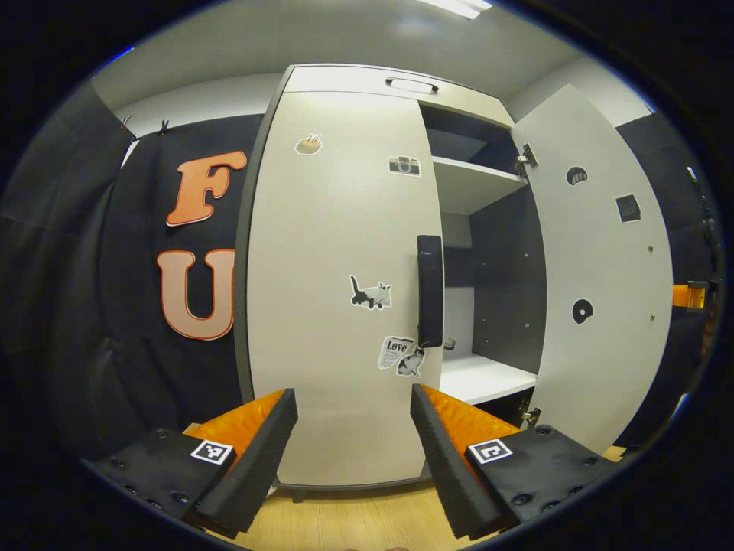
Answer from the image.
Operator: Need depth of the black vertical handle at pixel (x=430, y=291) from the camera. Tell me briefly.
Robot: About 268 mm from the camera.
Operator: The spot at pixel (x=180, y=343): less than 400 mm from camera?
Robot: No.
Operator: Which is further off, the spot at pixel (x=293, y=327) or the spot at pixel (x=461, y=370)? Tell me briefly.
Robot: That's the spot at pixel (x=461, y=370).
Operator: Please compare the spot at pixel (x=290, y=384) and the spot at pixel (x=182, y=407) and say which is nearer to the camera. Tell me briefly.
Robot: Pretty sure it's the spot at pixel (x=290, y=384).
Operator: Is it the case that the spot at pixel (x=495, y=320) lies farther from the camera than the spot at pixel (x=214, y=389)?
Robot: No.
